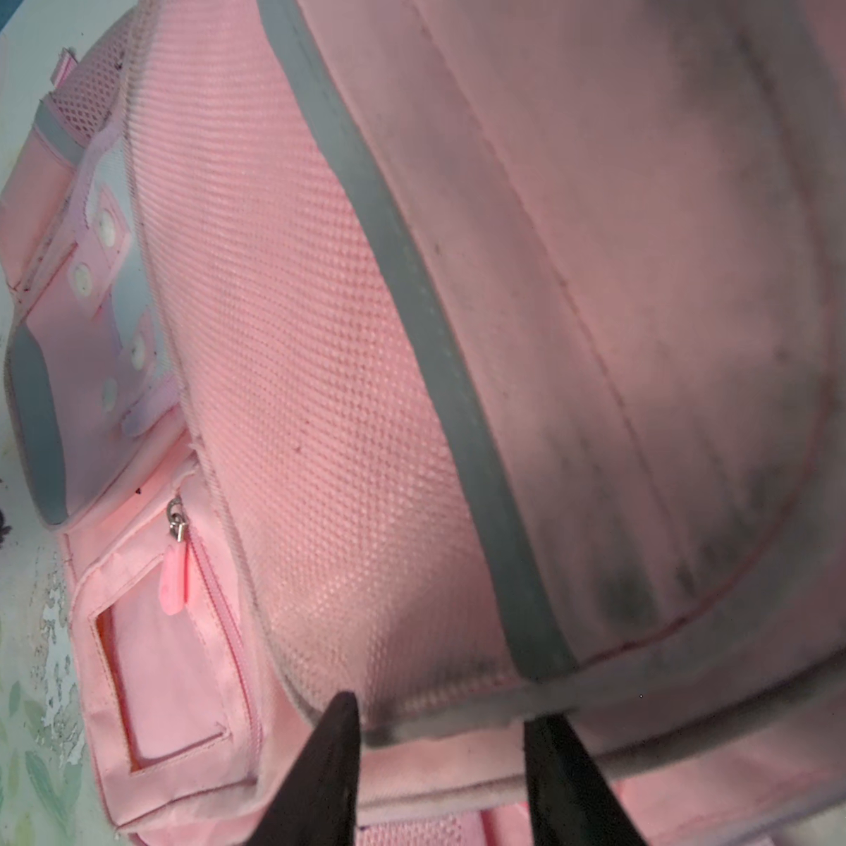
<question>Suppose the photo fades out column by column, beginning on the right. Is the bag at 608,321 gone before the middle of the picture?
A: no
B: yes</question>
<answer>B</answer>
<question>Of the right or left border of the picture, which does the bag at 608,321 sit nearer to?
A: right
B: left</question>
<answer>A</answer>
